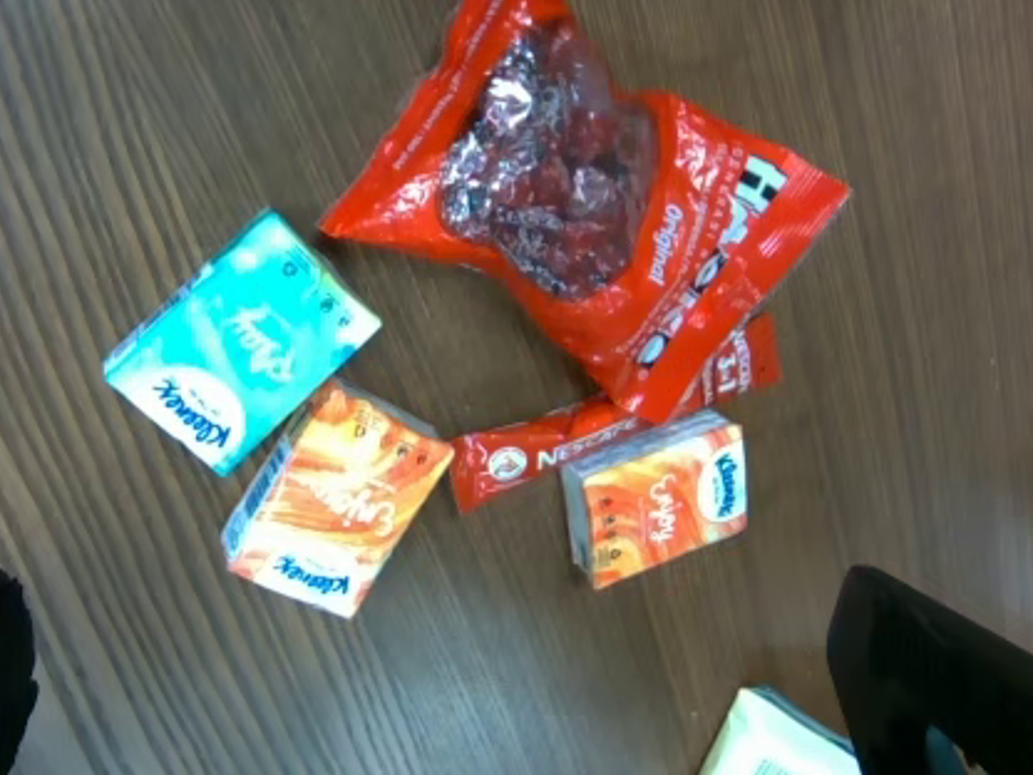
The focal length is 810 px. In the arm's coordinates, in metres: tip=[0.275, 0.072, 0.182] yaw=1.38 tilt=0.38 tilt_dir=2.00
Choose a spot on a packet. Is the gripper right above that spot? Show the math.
Packet: at (356, 465)
Going straight down, the gripper lands at: (261, 313)
Error right in the picture ≈ 0.030 m
Error up in the picture ≈ -0.055 m
Picture right, in the arm's axes = (cos(yaw), sin(yaw)) = (cos(1.38), sin(1.38)) = (0.190, 0.982)
Picture up, in the arm's axes = (-sin(yaw), cos(yaw)) = (-0.982, 0.190)
Move = error right · picture right + error up · picture up = 0.030 · (0.190, 0.982) + (-0.055) · (-0.982, 0.190) = (0.060, 0.019) m
New position = tip + move = (0.275, 0.072) + (0.060, 0.019) = (0.335, 0.091) m
Length of the move = √(0.060² + 0.019²) = 0.063 m
Lined up (within 0.02 m)? 0.063 ≥ 0.02, so no
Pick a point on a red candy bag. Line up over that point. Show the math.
Red candy bag: at (547, 180)
Going straight down, the gripper lands at: (261, 313)
Error right in the picture ≈ 0.092 m
Error up in the picture ≈ 0.040 m
Picture right, in the arm's axes = (cos(yaw), sin(yaw)) = (cos(1.38), sin(1.38)) = (0.190, 0.982)
Picture up, in the arm's axes = (-sin(yaw), cos(yaw)) = (-0.982, 0.190)
Move = error right · picture right + error up · picture up = 0.092 · (0.190, 0.982) + 0.040 · (-0.982, 0.190) = (-0.022, 0.098) m
New position = tip + move = (0.275, 0.072) + (-0.022, 0.098) = (0.253, 0.170) m
Length of the move = √((-0.022)² + 0.098²) = 0.100 m
Lined up to begin with (within 0.02 m)? 0.100 ≥ 0.02, so no
